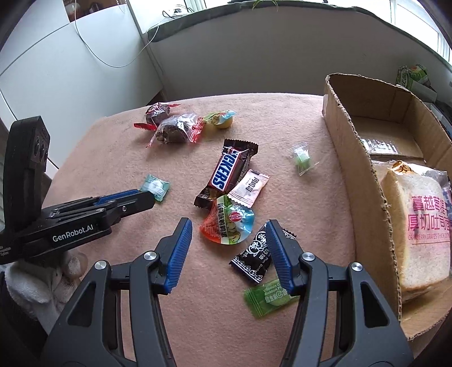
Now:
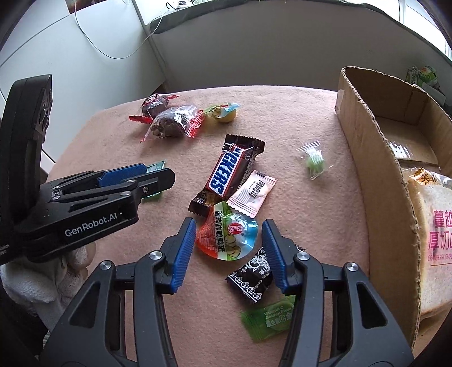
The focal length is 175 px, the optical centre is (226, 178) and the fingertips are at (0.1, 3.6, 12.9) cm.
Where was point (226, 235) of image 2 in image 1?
[227, 222]
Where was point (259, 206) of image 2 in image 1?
[254, 198]
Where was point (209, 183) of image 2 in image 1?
[211, 181]
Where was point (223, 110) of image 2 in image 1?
[221, 118]
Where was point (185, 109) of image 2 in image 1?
[186, 117]
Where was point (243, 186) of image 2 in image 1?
[241, 182]
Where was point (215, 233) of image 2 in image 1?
[218, 221]
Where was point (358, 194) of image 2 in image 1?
[342, 187]
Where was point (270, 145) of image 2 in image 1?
[263, 148]
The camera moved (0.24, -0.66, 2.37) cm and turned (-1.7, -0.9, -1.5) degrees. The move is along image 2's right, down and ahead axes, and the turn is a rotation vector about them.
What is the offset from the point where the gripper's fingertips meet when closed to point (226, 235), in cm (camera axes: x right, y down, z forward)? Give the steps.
In image 1: (227, 222)
Lens distortion: small
With the camera's turn undone = (227, 222) rotated by (1.7, 0.9, 1.5) degrees = (229, 217)
Shift in y = 217 - 235 = -18 px
Pixels from centre = 217 - 178 = 39 px
Depth = (focal length * move down - pixels from centre * move ahead) / shift = (175 * (-0.66) - 39 * 2.37) / (-18) = (-115.5 - 92.43) / (-18) = -207.93 / (-18) = 11.6 cm
Right of the camera = (x - centre x) * depth / focal length = (226 - 226) * 11.6 / 175 = 0.0 cm
Down from the camera = (y - centre y) * depth / focal length = (235 - 178) * 11.6 / 175 = 3.8 cm
From the fingertips = (right, down, depth) - fingertips = (0.0, 3.8, 11.6) - (0.1, 3.6, 12.9) = (-0.1, 0.2, -1.3) cm
Between the fingers? yes
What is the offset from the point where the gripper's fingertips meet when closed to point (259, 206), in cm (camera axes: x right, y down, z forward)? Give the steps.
In image 1: (254, 198)
Lens distortion: small
With the camera's turn undone = (254, 198) rotated by (1.7, 0.9, 1.5) degrees = (256, 194)
Shift in y = 194 - 206 = -12 px
Pixels from centre = 194 - 178 = 16 px
Depth = (focal length * move down - pixels from centre * move ahead) / shift = (175 * (-0.66) - 16 * 2.37) / (-12) = (-115.5 - 37.92) / (-12) = -153.42 / (-12) = 12.8 cm
Right of the camera = (x - centre x) * depth / focal length = (259 - 226) * 12.8 / 175 = 2.4 cm
Down from the camera = (y - centre y) * depth / focal length = (206 - 178) * 12.8 / 175 = 2.0 cm
From the fingertips = (right, down, depth) - fingertips = (2.4, 2.0, 12.8) - (0.1, 3.6, 12.9) = (2.3, -1.6, -0.1) cm
Between the fingers? maybe
